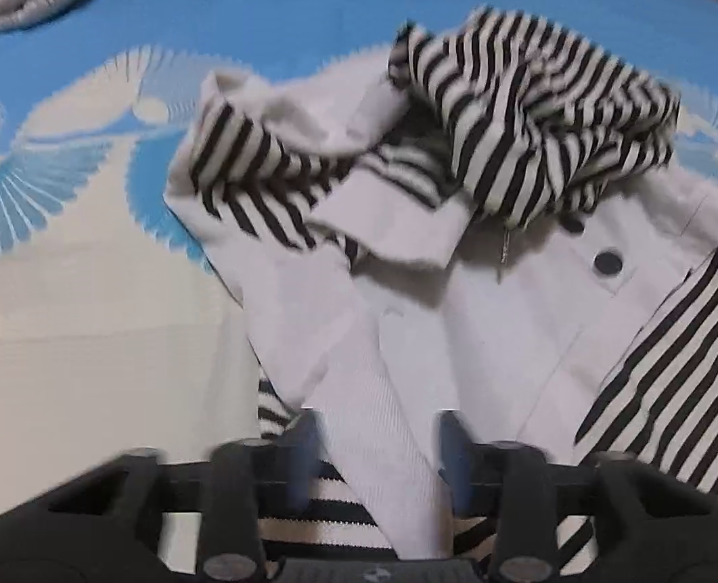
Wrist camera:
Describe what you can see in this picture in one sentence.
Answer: A crumpled white garment with black-and-white striped parts lies on a blue and cream patterned cloth, with the black gripper's two fingers reaching in from the bottom.
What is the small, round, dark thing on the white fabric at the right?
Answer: A button or snap fastener
Work out how far the blue-and-cream patterned mat at 22,226 is from the camera's viewpoint.
Answer: Looks like 33.6 cm.
how far apart the blue-and-cream patterned mat at 22,226 and the small white jacket at 449,281
Answer: About 31.9 cm apart.
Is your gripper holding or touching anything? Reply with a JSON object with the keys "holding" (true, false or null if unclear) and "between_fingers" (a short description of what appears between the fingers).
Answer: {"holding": null, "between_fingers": "white ribbed fabric"}
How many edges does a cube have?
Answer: Twelve
